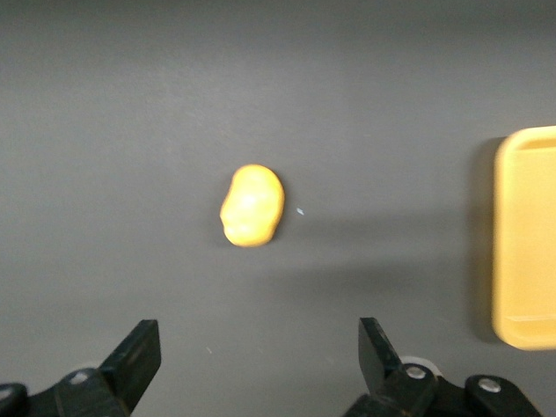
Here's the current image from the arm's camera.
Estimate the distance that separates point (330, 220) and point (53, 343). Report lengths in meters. Approximately 0.392 m.
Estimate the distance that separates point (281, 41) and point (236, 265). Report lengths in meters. Approximately 0.268 m.
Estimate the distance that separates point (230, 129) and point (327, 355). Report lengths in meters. Approximately 0.307 m.
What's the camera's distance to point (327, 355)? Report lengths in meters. 0.433 m, roughly.
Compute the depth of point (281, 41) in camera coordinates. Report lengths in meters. Roughly 0.388 m from the viewpoint.
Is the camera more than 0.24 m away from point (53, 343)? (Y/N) Y
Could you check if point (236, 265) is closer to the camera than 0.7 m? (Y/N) Y
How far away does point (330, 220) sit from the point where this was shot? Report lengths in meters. About 0.412 m from the camera.
